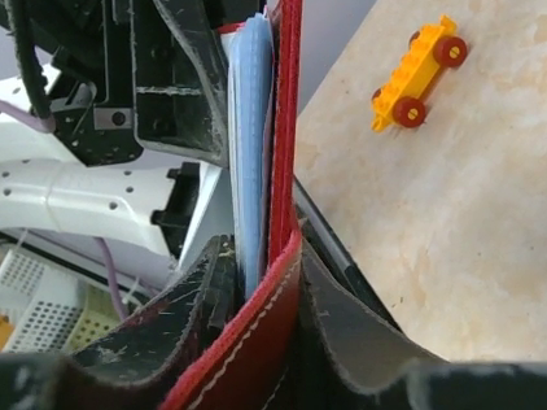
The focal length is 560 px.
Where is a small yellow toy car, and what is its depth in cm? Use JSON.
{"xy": [437, 48], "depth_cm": 49.7}
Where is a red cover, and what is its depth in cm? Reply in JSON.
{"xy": [227, 385], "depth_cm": 7.6}
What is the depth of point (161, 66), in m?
0.229
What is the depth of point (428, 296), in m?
0.397
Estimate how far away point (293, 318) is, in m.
0.097
